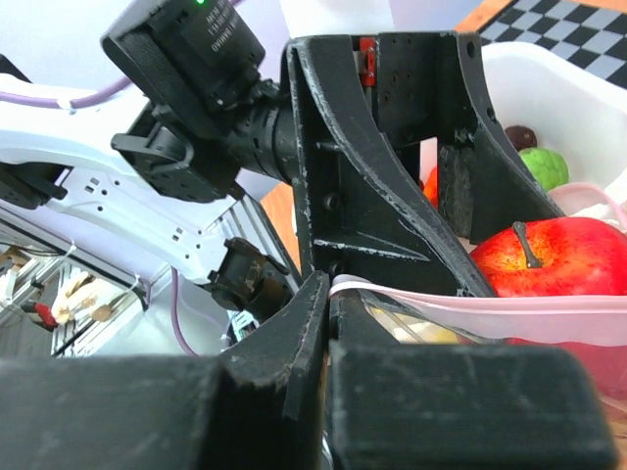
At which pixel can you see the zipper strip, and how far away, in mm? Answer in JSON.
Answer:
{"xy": [563, 315], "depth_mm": 118}

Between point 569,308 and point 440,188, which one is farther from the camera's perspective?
point 440,188

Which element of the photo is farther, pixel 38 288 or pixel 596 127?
pixel 38 288

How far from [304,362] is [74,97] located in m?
0.339

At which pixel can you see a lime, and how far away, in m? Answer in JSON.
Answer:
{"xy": [548, 165], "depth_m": 0.443}

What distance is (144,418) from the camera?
1.27 inches

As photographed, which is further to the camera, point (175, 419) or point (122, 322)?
point (122, 322)

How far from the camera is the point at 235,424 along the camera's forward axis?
0.148ft

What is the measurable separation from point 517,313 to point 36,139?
37.7 cm

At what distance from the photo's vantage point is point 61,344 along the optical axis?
1.010 metres

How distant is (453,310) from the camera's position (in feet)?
0.423

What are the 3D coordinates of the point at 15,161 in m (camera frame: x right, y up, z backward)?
(-0.269, 0.067, -0.402)

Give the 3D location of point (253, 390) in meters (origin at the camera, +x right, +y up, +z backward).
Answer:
(-0.006, -0.016, -0.044)

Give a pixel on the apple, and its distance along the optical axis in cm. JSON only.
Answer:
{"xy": [563, 258], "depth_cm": 13.9}

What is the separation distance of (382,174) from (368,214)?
0.068 ft

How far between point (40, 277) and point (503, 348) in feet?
4.767

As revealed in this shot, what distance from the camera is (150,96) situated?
9.27 inches

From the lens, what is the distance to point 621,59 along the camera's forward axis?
0.494 m

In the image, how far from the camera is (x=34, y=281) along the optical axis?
125.3 cm

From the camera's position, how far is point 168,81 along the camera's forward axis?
0.697 feet
